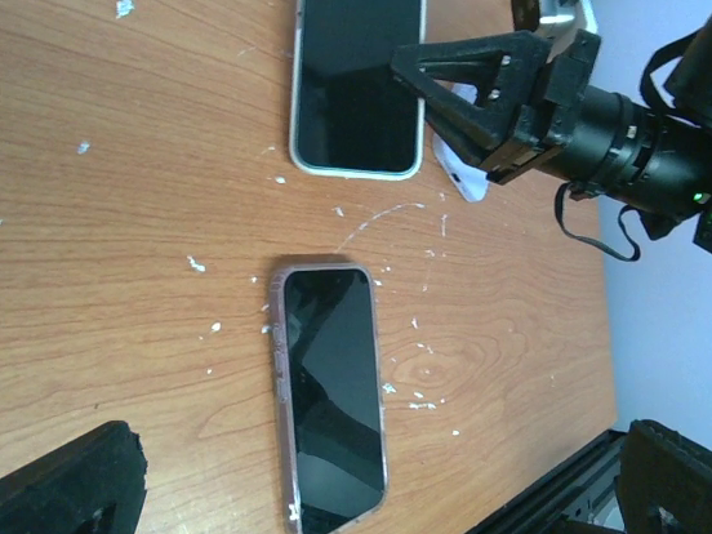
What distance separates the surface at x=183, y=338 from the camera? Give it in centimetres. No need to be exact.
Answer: 24 centimetres
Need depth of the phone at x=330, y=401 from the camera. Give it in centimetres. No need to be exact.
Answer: 29 centimetres
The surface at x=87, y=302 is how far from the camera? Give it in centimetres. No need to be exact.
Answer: 21 centimetres
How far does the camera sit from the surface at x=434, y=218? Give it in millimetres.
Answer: 400 millimetres
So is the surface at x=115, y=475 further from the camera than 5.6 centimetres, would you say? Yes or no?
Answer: Yes
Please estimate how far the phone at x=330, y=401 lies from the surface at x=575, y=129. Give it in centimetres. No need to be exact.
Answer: 21 centimetres
